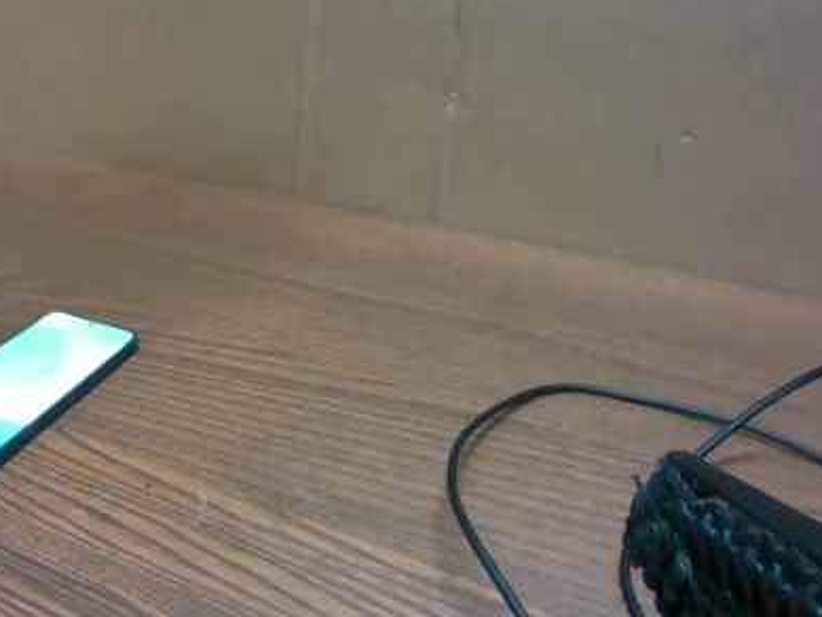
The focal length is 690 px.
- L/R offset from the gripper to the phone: Left 181mm
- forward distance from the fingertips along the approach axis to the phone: 241mm
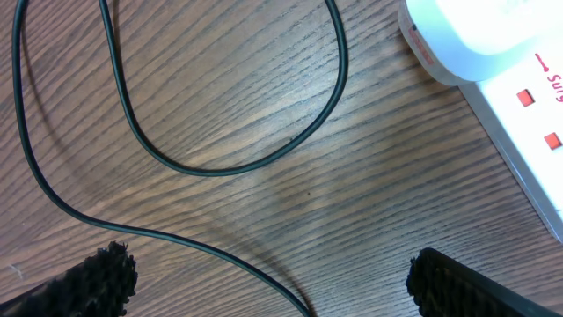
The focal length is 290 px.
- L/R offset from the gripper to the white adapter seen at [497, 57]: Right 74mm
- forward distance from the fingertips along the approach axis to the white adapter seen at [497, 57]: 30mm
